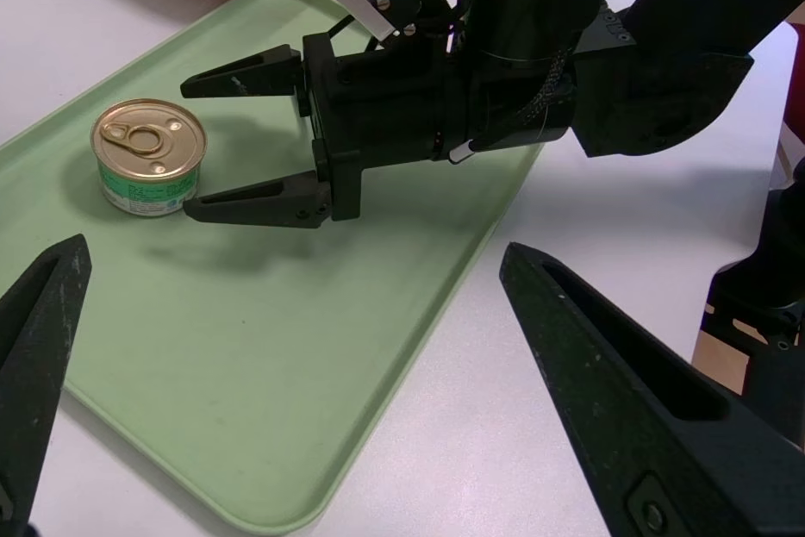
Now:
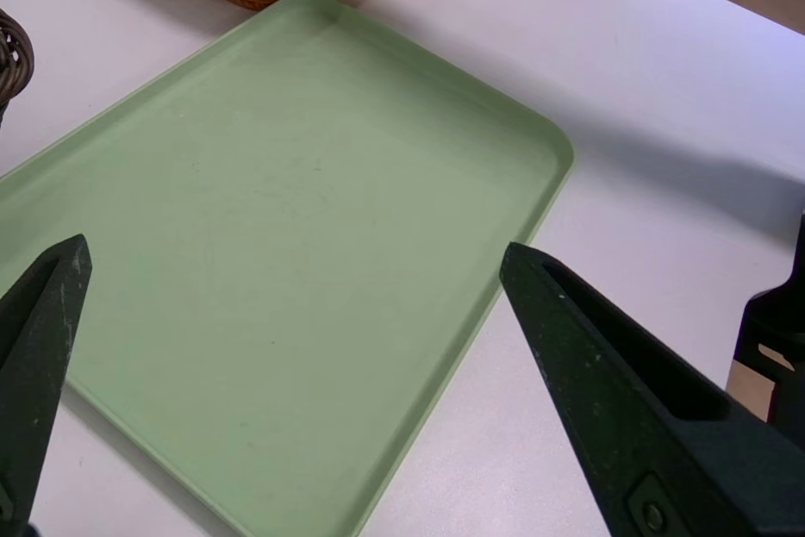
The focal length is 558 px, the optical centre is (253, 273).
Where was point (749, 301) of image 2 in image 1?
[716, 273]
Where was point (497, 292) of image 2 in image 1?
[465, 273]
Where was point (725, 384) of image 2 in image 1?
[693, 357]
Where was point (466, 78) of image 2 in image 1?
hidden
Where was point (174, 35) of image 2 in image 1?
[146, 24]
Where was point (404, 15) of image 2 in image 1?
hidden
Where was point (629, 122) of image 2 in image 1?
hidden
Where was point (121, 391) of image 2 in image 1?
[92, 372]
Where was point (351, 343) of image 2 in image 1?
[321, 321]
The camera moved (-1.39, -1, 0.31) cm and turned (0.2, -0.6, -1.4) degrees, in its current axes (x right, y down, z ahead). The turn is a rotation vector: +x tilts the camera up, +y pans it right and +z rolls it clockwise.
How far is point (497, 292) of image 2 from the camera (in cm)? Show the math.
Match in image 1: (465, 273)
Lens distortion: small
Without the rotation = (465, 273) rotated by (-0.2, 0.6, 1.4) degrees = (472, 280)
Shift in x = 472 - 497 = -25 px
Pixels from centre = 472 - 253 = 219 px
Depth = (focal length * move right - pixels from centre * move ahead) / shift = (558 * (-1.39) - 219 * 0.31) / (-25) = (-775.62 - 67.89) / (-25) = -843.51 / (-25) = 33.7 cm
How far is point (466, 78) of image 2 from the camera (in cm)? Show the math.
Match in image 1: hidden, so can't triangulate
Depth ≈ 44.5 cm
